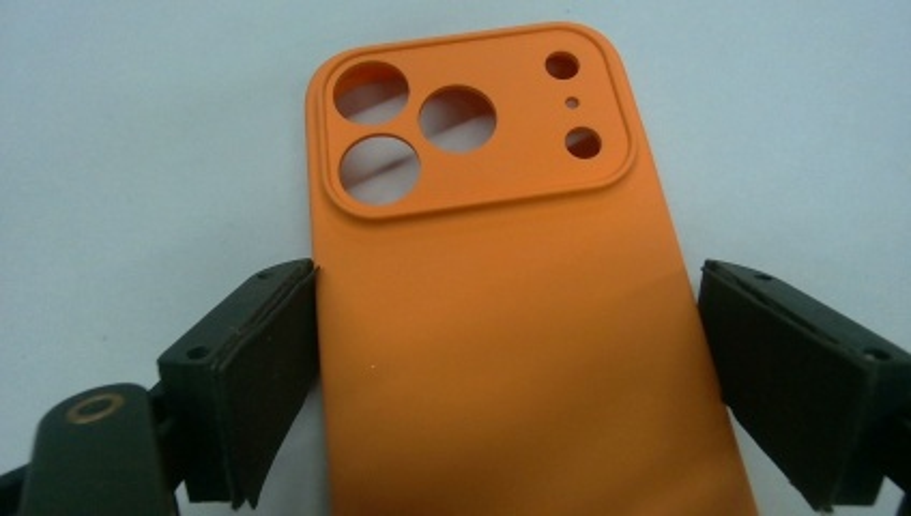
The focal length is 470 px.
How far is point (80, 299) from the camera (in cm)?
10.6
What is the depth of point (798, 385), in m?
0.064
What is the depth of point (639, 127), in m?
0.089
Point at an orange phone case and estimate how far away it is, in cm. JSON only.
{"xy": [523, 398], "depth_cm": 8.2}
